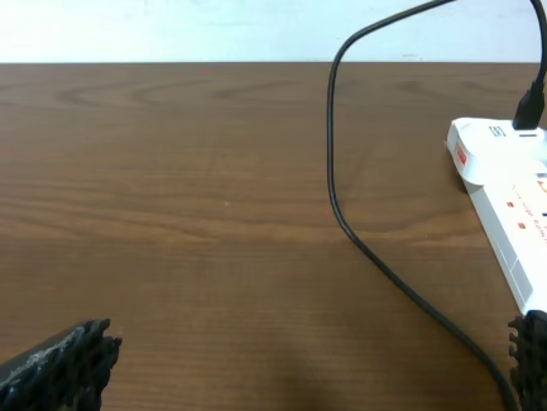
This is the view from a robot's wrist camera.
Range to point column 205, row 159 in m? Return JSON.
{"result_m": 0.390}
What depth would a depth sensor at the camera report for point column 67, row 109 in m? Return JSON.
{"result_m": 0.490}
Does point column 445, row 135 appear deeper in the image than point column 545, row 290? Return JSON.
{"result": true}
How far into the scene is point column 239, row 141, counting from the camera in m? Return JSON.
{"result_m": 0.412}
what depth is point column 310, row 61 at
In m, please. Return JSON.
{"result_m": 0.568}
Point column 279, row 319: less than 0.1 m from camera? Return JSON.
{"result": false}
